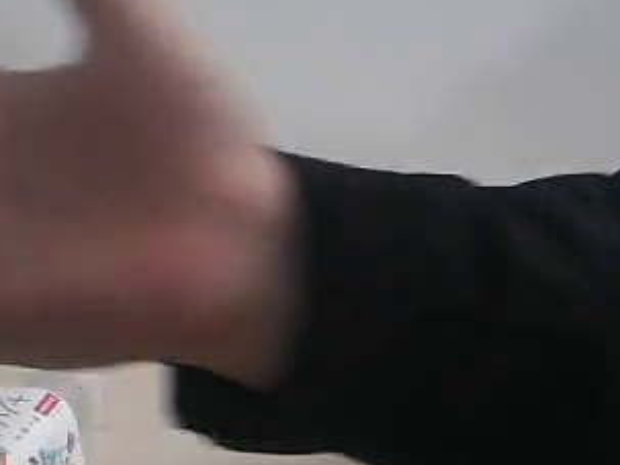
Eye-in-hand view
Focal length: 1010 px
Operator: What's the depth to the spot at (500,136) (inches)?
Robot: ~26.6 in
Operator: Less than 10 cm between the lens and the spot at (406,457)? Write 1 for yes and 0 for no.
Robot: 0
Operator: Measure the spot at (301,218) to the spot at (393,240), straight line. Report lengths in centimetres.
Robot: ~2.5 cm
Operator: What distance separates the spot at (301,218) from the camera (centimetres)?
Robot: ~25.1 cm
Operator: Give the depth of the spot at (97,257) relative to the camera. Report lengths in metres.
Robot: ~0.237 m
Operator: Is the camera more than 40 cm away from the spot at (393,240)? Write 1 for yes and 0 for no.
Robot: 0
